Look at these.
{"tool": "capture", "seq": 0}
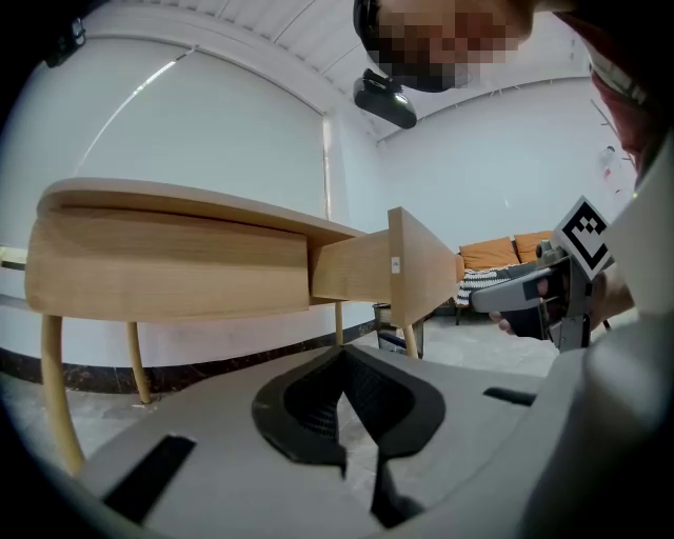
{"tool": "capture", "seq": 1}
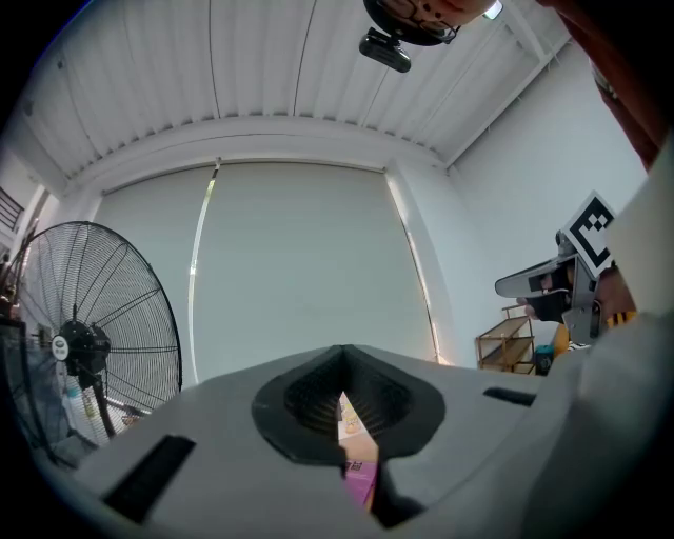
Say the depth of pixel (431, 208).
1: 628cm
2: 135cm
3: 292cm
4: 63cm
2
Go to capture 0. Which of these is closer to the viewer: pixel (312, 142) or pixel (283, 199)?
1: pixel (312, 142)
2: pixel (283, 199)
2
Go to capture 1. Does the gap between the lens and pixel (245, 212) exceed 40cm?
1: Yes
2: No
1
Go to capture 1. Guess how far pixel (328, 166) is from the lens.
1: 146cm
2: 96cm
1
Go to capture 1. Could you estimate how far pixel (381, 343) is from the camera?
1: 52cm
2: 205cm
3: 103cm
3
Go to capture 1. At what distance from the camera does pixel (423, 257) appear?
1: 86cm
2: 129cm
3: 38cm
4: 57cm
2
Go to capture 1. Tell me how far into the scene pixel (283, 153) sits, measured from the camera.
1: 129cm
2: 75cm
1
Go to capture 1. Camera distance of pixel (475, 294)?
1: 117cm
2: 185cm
1
